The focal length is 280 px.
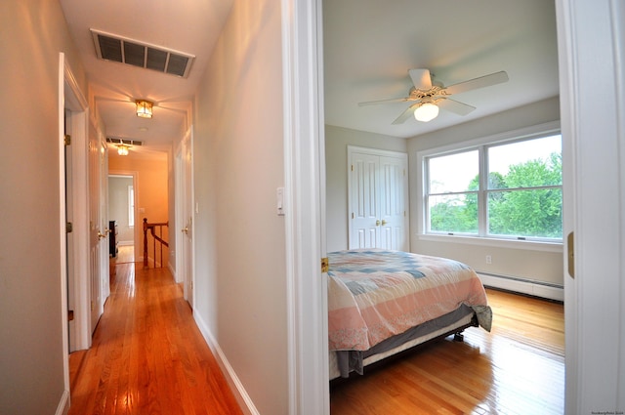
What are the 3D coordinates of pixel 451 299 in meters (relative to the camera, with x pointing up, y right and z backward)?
(-0.72, 1.09, -2.21)

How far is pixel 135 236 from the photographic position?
6168mm

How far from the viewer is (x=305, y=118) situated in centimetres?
107

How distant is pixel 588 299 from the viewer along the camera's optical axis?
439 millimetres

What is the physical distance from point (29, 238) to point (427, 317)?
2314 millimetres

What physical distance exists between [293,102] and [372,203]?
150 inches

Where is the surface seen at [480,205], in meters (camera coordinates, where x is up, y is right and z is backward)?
(0.03, 2.47, -4.12)

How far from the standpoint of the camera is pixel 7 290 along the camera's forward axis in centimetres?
102

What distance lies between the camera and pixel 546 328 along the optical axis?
2.64 meters

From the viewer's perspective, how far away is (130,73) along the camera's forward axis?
2523 millimetres

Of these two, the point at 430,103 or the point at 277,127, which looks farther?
the point at 430,103

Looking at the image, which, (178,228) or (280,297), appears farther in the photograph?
(178,228)

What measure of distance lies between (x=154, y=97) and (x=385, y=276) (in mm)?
2936

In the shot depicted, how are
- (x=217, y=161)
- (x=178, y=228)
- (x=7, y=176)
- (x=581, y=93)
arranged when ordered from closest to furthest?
(x=581, y=93) → (x=7, y=176) → (x=217, y=161) → (x=178, y=228)

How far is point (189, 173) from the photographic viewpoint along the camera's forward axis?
320 centimetres

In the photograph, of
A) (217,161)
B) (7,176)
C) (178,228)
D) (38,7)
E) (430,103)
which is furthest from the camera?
(178,228)

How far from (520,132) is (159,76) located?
4220mm

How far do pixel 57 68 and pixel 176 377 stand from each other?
206cm

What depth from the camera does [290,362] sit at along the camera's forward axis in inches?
43.3

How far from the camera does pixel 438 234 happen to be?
471cm

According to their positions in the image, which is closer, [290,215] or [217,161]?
[290,215]

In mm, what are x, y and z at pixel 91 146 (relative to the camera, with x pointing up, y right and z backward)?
(592, -2161, -2750)

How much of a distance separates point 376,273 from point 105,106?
138 inches
